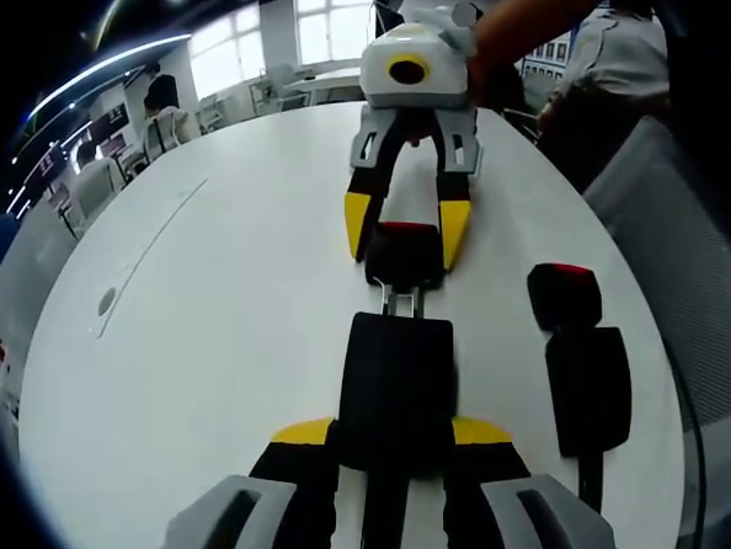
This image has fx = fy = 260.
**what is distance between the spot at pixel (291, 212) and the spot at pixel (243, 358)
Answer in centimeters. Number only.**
15.3

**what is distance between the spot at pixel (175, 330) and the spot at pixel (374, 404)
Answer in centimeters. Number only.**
17.6

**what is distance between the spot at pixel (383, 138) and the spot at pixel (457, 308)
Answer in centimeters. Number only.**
13.8

